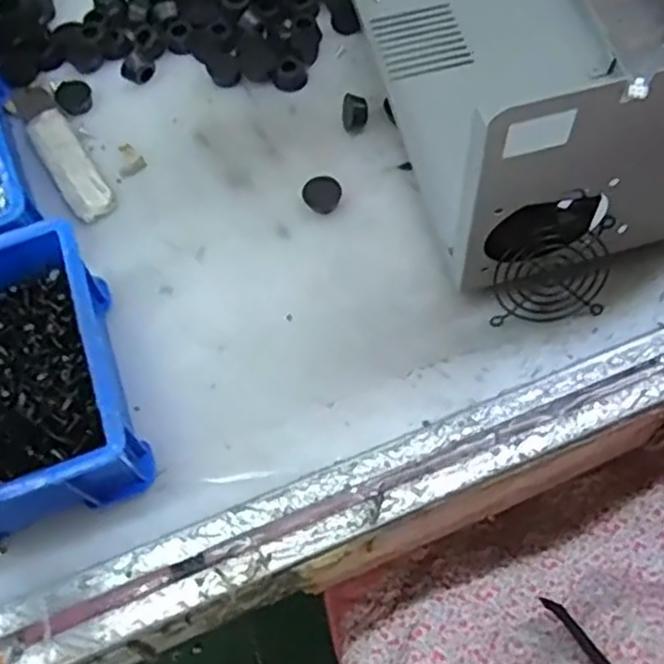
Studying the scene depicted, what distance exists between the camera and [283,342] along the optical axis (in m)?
0.441

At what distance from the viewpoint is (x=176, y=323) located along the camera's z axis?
452 mm

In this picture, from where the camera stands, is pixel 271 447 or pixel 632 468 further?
pixel 632 468

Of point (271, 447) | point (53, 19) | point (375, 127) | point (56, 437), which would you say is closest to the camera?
point (56, 437)

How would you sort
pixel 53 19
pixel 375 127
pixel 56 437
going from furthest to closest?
pixel 53 19
pixel 375 127
pixel 56 437

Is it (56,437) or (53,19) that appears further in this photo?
(53,19)

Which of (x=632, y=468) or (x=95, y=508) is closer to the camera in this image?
(x=95, y=508)

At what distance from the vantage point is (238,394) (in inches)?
16.94

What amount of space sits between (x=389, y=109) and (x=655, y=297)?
0.212 meters

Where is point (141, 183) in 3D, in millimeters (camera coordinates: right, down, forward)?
(-124, -99, 499)

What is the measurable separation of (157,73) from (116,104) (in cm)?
3.7

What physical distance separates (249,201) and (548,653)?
347mm

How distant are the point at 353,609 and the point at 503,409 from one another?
215 mm

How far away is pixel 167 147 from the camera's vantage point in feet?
1.670

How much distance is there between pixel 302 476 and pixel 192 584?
7.6 centimetres

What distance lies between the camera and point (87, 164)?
50.1cm

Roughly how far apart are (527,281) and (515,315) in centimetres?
2.3

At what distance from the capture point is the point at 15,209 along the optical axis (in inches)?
16.66

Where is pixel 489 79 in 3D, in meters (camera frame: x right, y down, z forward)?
(0.108, -0.173, 0.491)

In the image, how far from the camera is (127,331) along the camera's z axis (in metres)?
0.453

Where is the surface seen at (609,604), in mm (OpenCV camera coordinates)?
(181, 177, 470)

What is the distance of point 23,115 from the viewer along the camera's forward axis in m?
0.533

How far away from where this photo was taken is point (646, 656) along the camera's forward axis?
0.428 metres
